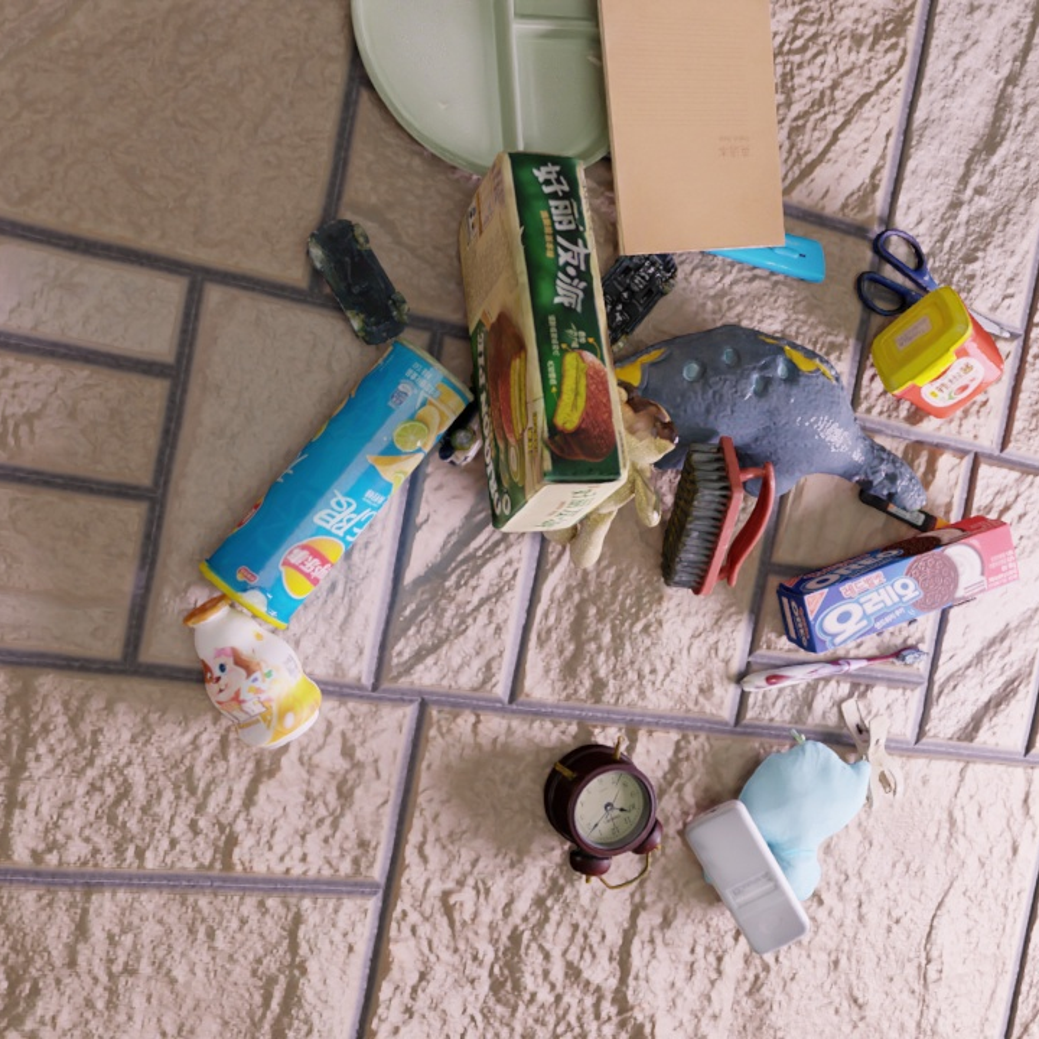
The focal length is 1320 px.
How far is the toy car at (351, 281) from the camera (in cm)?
93.3
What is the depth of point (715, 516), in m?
1.004
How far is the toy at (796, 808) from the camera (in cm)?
113.6
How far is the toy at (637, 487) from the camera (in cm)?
98.7
